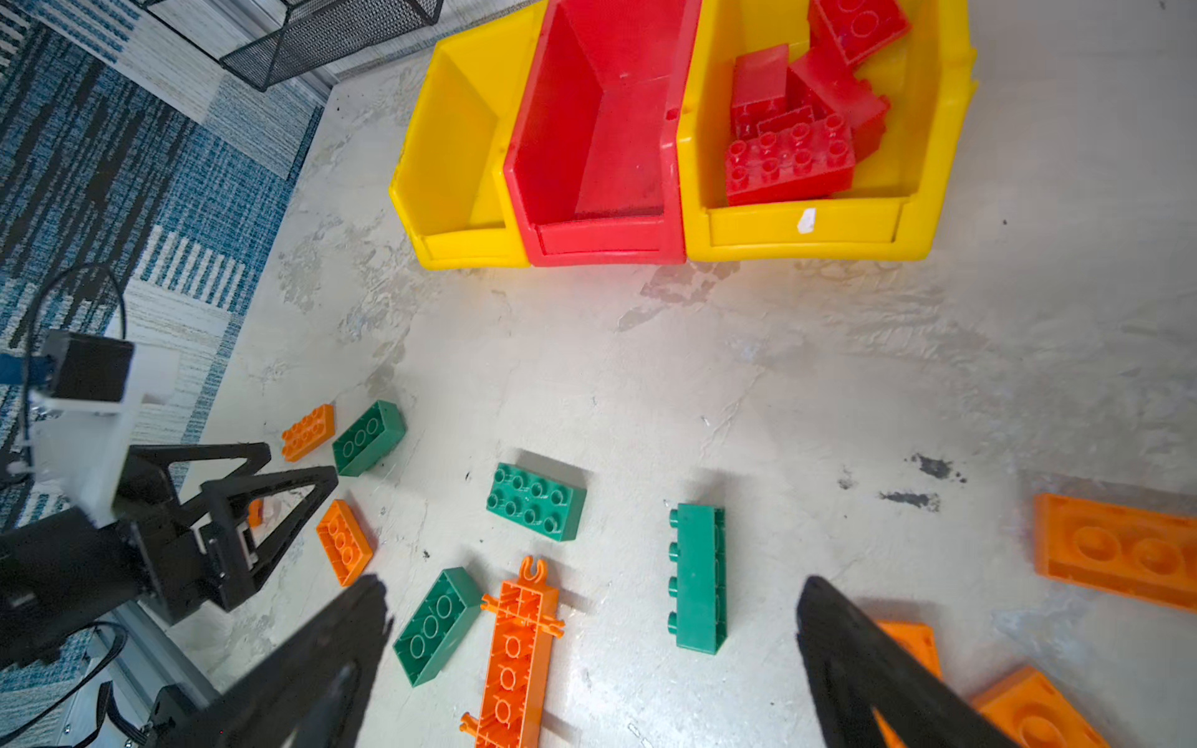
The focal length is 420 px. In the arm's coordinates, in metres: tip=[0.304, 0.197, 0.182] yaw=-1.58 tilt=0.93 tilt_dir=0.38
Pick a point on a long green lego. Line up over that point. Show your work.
Long green lego: at (700, 583)
Spot straight below the gripper: (712, 571)
Offset right in the picture ≈ -0.007 m
Offset up in the picture ≈ -0.005 m
Picture right, in the arm's axes = (cos(yaw), sin(yaw)) = (cos(-1.58), sin(-1.58)) = (-0.009, -1.000)
Picture up, in the arm's axes = (-sin(yaw), cos(yaw)) = (1.000, -0.009)
Move = offset right × picture right + offset up × picture up = -0.007 × (-0.009, -1.000) + (-0.005) × (1.000, -0.009) = (-0.005, 0.007) m
Goal = tip + move = (0.304, 0.197) + (-0.005, 0.007) = (0.299, 0.204) m
Distance to move = √((-0.005)² + 0.007²) = 0.009 m
Already lined up (within 0.02 m)? 0.009 < 0.02, so yes
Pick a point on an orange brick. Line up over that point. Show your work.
Orange brick: at (1028, 710)
Spot straight below the gripper: (712, 571)
Offset right in the picture ≈ 0.111 m
Offset up in the picture ≈ -0.046 m
Picture right, in the arm's axes = (cos(yaw), sin(yaw)) = (cos(-1.58), sin(-1.58)) = (-0.009, -1.000)
Picture up, in the arm's axes = (-sin(yaw), cos(yaw)) = (1.000, -0.009)
Move = offset right × picture right + offset up × picture up = 0.111 × (-0.009, -1.000) + (-0.046) × (1.000, -0.009) = (-0.047, -0.111) m
Goal = tip + move = (0.304, 0.197) + (-0.047, -0.111) = (0.257, 0.086) m
Distance to move = √((-0.047)² + (-0.111)²) = 0.121 m
Already lined up (within 0.02 m)? 0.121 ≥ 0.02, so no
